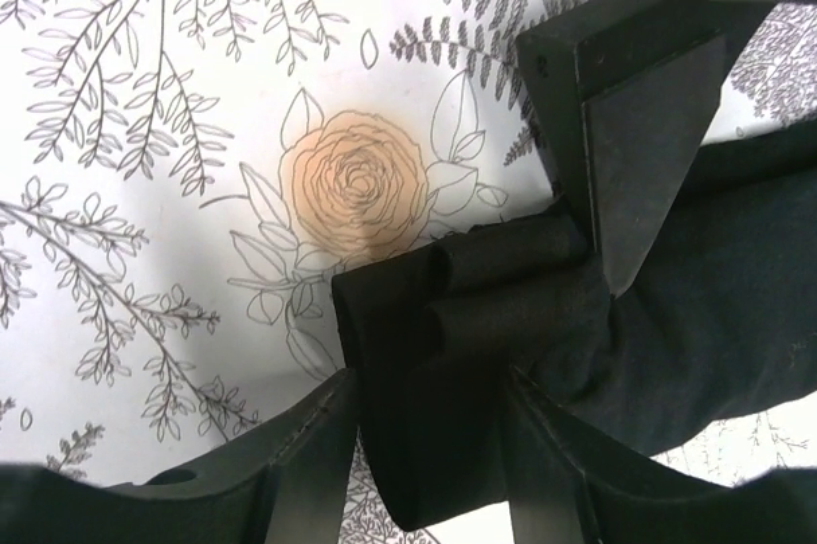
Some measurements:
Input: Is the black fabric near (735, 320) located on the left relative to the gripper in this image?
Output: nope
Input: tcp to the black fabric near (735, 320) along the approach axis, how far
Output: 31 mm
